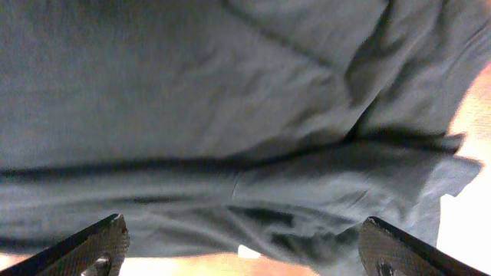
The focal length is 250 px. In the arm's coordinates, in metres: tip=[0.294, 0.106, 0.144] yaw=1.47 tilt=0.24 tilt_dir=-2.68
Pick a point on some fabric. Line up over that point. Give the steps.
Fabric: at (159, 90)
Spot straight below the gripper: (264, 138)
Error right in the image ≈ -0.105 m
Error up in the image ≈ 0.045 m
Image right, in the arm's axes = (cos(yaw), sin(yaw)) = (cos(1.47), sin(1.47)) = (0.101, 0.995)
Image up, in the arm's axes = (-sin(yaw), cos(yaw)) = (-0.995, 0.101)
Move = error right × image right + error up × image up = -0.105 × (0.101, 0.995) + 0.045 × (-0.995, 0.101) = (-0.055, -0.100) m
New position = tip + move = (0.294, 0.106) + (-0.055, -0.100) = (0.239, 0.006) m
Distance to move = √((-0.055)² + (-0.100)²) = 0.114 m
Lined up to begin with (within 0.02 m)? 0.114 ≥ 0.02, so no
